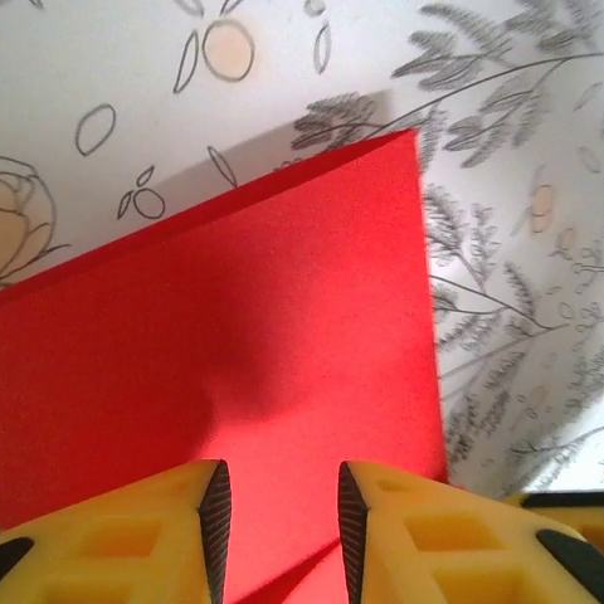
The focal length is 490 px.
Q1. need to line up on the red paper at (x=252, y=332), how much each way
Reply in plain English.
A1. About 6mm to the left and 25mm up.

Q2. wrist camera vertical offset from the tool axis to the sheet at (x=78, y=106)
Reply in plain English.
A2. About 66mm up.

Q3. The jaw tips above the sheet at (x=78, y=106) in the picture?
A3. No.

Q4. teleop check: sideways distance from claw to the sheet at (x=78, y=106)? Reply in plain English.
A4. Roughly 31mm to the left for the sheet at (x=78, y=106).

